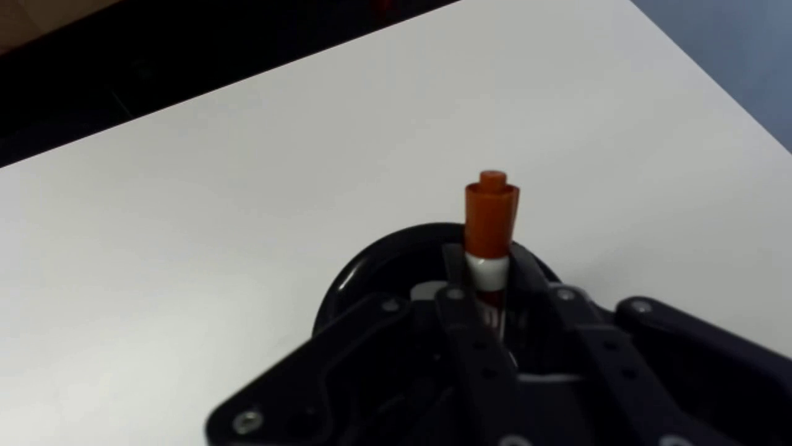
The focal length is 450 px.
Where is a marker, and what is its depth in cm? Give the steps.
Pixel: (490, 194)
Endpoints: (465, 249), (508, 254)
Apparent span = sqrt((508 - 465)^2 + (254 - 249)^2) = 43 px
True span: about 1.4 cm
Depth = focal length * true span / apparent span = 450 * 1.4 / 43 = 14.7 cm
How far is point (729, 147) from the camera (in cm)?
32.4
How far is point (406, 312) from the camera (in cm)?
11.8
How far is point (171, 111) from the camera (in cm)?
30.7
